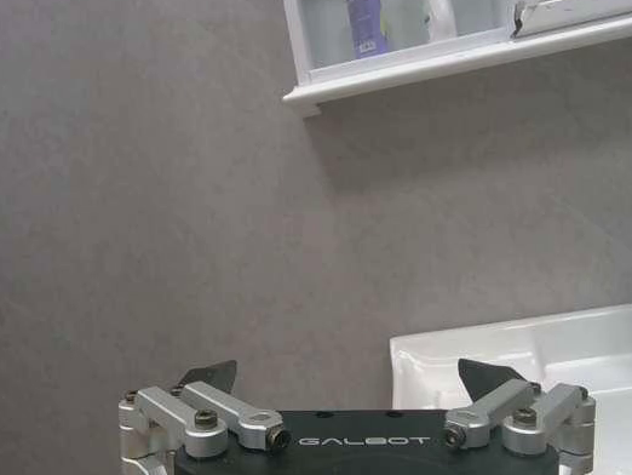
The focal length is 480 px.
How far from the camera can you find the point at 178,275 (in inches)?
31.23

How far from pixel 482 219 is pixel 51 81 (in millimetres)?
719

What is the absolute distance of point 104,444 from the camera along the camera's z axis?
0.86 meters

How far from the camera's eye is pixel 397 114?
709mm

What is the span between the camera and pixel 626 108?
2.171ft

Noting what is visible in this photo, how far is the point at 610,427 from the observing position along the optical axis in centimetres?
58.5

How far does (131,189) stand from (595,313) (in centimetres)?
74.2

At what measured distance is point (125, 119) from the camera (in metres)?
0.78

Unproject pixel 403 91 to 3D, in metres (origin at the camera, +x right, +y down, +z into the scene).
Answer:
(0.126, -0.209, 0.690)

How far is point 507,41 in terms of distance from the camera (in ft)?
1.89

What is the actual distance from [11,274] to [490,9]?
888 mm

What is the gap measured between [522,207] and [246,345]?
0.48m

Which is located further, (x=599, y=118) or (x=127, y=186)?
(x=127, y=186)

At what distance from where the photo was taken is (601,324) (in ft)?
2.21

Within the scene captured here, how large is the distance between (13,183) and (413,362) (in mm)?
726

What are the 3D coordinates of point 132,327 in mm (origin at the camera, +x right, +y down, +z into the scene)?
(-316, 156, 818)

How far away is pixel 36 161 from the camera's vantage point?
80.9 centimetres

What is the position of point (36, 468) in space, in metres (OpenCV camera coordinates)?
(-0.530, 0.439, 0.888)

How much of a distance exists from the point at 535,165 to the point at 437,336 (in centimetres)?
29.0
